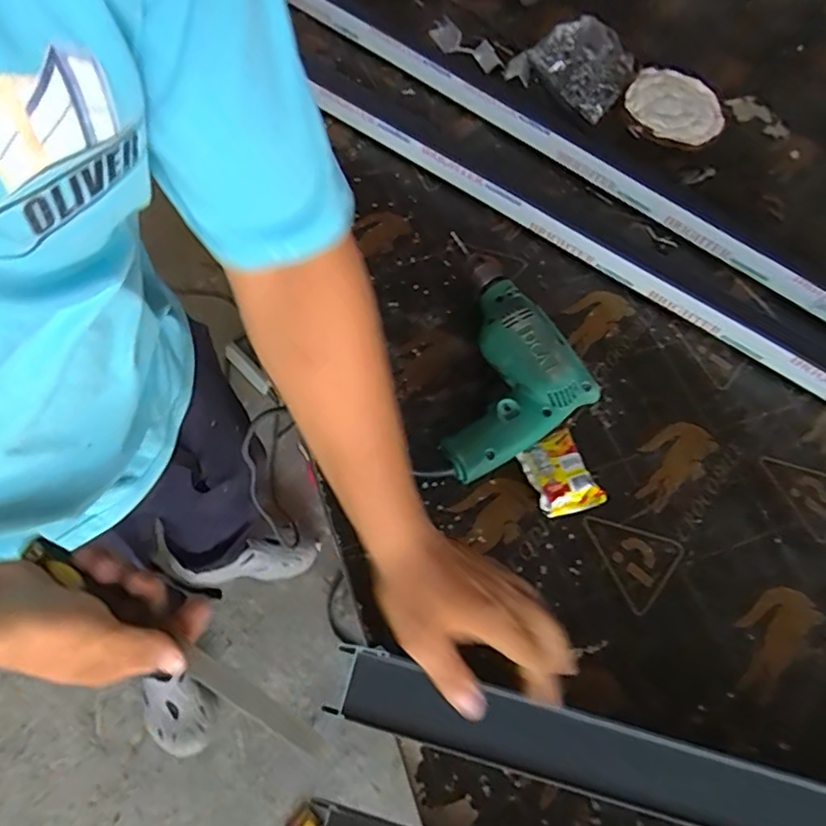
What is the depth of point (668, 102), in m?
0.796
